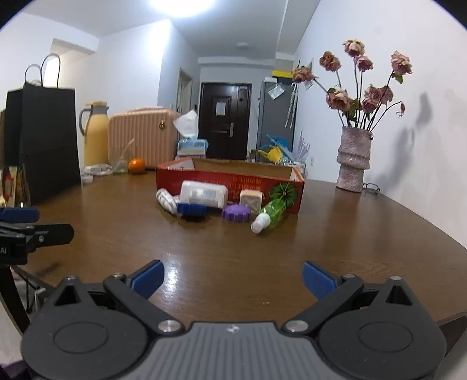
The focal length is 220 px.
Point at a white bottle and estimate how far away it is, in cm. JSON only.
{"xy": [203, 193], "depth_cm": 39.2}
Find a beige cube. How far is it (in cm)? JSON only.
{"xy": [251, 199], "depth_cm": 41.8}
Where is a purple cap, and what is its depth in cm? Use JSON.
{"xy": [237, 212], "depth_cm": 38.2}
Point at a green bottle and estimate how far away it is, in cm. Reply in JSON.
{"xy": [270, 215], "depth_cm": 36.3}
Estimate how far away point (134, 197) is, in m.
0.48
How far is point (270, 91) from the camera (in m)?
2.89
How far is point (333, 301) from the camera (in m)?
0.07
